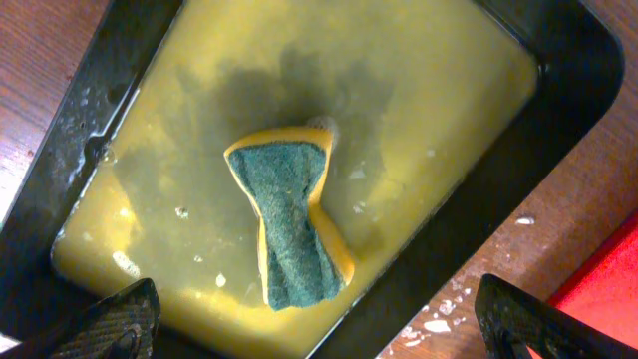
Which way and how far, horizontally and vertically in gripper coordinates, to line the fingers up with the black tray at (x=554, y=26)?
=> right by 106 mm, then up by 71 mm
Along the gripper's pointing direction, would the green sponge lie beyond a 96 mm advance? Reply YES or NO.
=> NO
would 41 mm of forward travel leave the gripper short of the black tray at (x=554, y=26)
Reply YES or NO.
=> YES
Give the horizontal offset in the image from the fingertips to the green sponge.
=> left by 18 mm
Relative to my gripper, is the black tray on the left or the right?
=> right
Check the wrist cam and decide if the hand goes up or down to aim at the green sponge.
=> up
